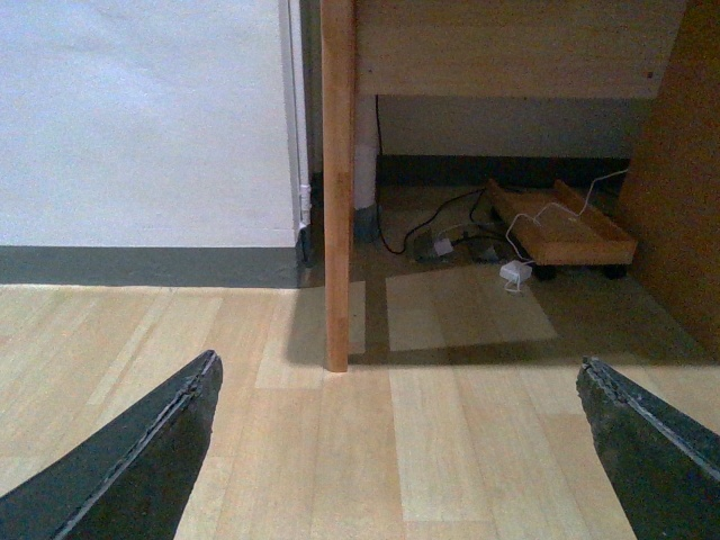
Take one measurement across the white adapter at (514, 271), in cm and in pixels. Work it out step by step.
True size ≈ 6.8 cm
Endpoints: (503, 266), (528, 278)
Apparent size = √((528 - 503)² + (278 - 266)²) = 28 px
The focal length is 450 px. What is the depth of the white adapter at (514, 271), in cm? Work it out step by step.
Distance from the camera = focal length × true size / apparent size = 450 × 6.8 / 28 = 109.3 cm
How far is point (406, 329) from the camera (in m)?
0.946
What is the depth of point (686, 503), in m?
0.072
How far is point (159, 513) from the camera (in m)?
0.077
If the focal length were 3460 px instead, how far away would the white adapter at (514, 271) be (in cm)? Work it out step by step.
Distance from the camera = focal length × true size / apparent size = 3460 × 6.8 / 28 = 840.3 cm
